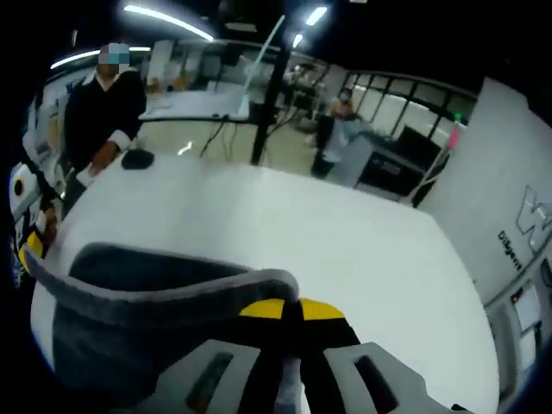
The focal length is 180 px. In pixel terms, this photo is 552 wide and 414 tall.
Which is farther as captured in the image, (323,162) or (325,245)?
(323,162)

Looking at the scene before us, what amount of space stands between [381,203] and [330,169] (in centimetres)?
183.9

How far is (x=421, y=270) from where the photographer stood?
35.2 cm

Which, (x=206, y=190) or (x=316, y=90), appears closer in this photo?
(x=206, y=190)

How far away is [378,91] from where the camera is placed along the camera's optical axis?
144.24 inches

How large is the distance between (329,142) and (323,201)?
2.185m

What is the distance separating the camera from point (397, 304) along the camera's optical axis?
0.859 feet

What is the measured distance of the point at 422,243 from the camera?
44.5cm

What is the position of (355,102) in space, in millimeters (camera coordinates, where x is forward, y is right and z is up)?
(4573, 2088, 3473)

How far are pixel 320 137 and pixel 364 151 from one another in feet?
3.192

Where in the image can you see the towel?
(129, 337)

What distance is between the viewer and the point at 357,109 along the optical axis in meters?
4.542

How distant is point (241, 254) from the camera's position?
25.8 cm

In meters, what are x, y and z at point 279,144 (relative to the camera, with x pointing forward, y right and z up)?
(2.908, -0.147, 1.183)

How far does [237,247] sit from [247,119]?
0.901 ft

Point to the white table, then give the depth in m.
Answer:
(303,224), 0.348 m

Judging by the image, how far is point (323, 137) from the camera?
2.494 metres

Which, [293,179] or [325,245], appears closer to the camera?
[325,245]

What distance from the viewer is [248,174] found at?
0.419 meters
